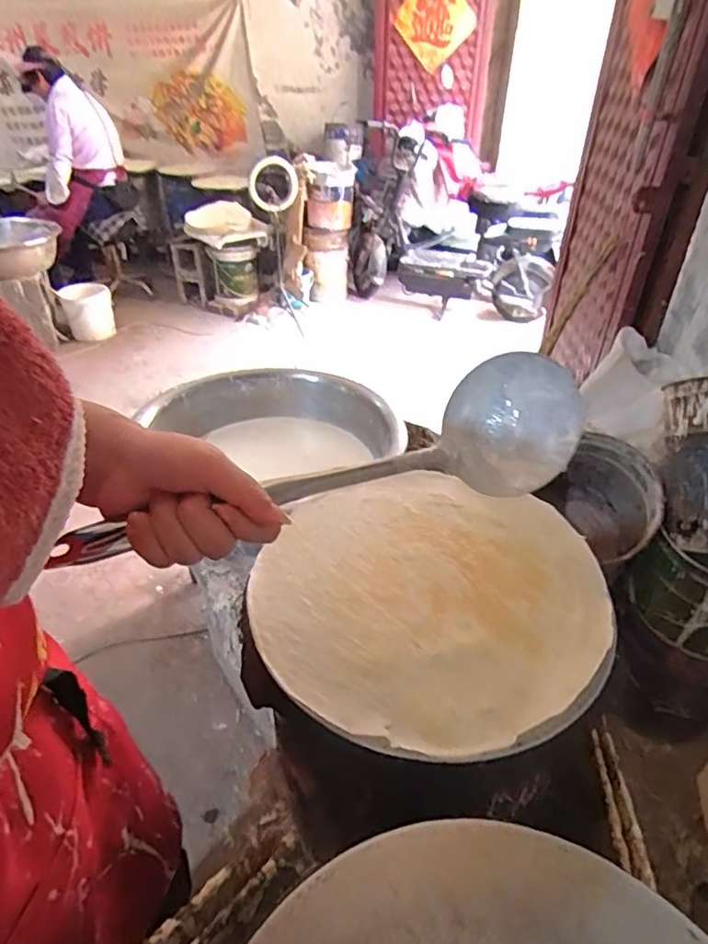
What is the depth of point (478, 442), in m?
0.318
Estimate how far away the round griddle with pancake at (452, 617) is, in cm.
60.3
